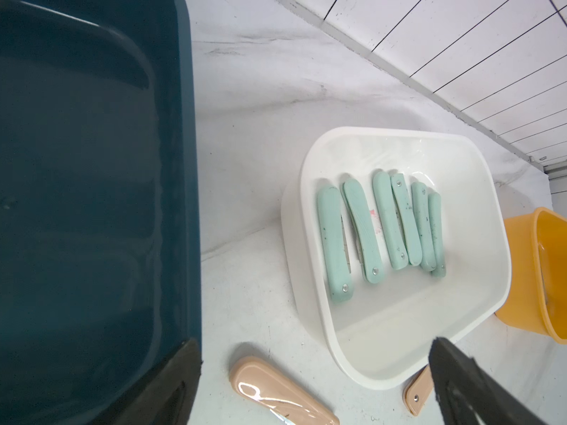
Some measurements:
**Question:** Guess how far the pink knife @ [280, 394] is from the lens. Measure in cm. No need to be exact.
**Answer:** I'd say 17 centimetres.

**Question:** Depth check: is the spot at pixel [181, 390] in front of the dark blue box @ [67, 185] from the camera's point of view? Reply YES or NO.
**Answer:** YES

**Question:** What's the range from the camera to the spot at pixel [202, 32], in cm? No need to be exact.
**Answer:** The depth is 20 centimetres.

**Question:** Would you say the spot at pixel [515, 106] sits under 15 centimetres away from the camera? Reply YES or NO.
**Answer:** NO

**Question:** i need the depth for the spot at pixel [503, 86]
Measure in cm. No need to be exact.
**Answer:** Depth: 33 centimetres.

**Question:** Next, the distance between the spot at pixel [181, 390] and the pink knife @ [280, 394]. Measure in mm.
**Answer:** I get 101 millimetres.

